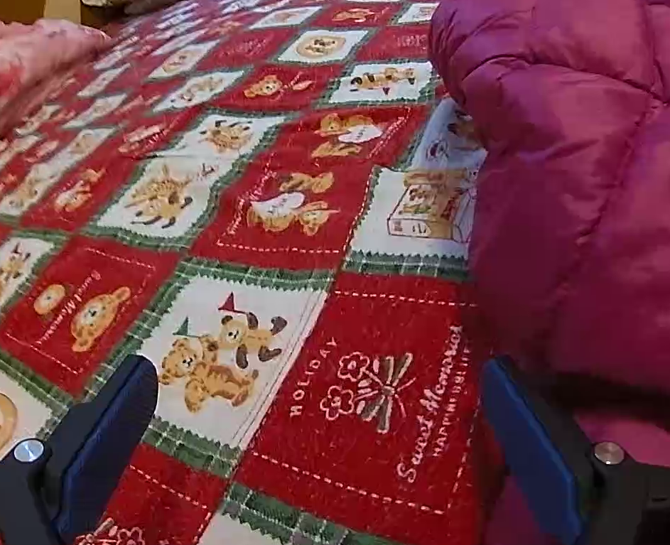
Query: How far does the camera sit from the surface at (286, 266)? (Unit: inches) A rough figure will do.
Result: 8 inches
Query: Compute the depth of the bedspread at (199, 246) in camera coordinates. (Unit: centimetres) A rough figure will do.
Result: 22 centimetres
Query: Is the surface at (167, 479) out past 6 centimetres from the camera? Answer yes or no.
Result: yes
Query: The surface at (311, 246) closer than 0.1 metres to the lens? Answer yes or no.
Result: no
